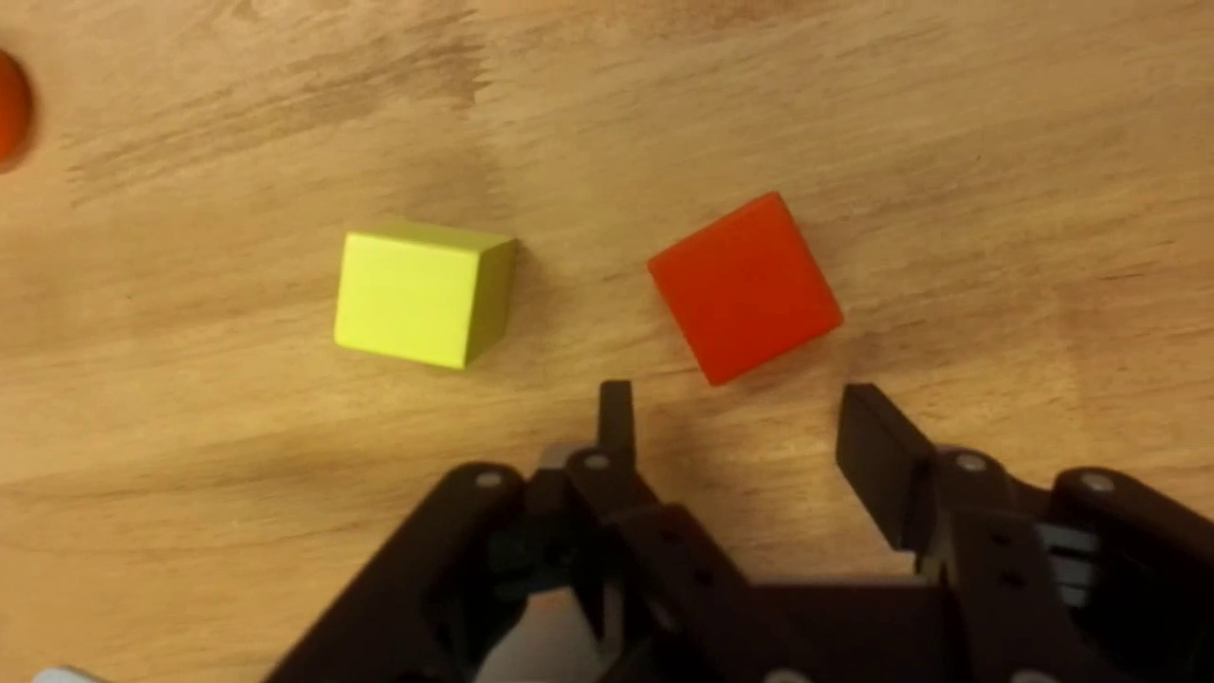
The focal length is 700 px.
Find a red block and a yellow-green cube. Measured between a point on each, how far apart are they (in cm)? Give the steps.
Red block: pixel (740, 281), depth ~ 15.0 cm
Yellow-green cube: pixel (428, 273), depth ~ 16.4 cm
Offset across the image ~ 7.1 cm
Depth offset = 16.4 - 15.0 = 1.4 cm
Distance = sqrt(offset across the image**2 + depth offset**2) = sqrt(7.1**2 + 1.4**2) = 7.2 cm
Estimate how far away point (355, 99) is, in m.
0.193
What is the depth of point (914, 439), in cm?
13.5
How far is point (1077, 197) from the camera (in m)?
0.165
